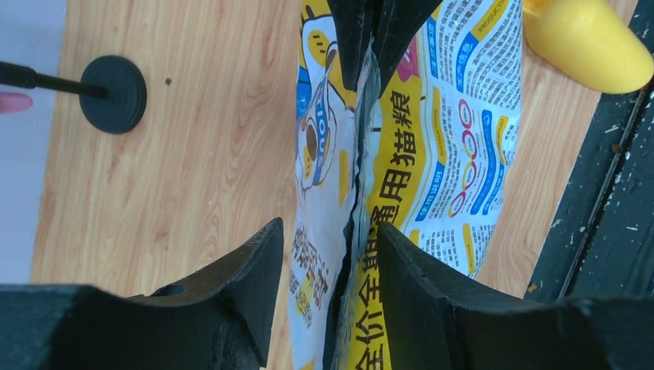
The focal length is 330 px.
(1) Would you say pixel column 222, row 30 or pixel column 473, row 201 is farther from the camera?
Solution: pixel column 222, row 30
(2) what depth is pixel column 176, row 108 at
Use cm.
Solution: about 45.4 cm
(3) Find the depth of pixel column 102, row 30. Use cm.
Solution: about 47.7 cm
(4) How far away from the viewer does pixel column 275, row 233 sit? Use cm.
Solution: about 13.1 cm
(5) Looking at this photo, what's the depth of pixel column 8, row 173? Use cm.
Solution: about 48.7 cm
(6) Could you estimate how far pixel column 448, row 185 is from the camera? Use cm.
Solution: about 19.1 cm
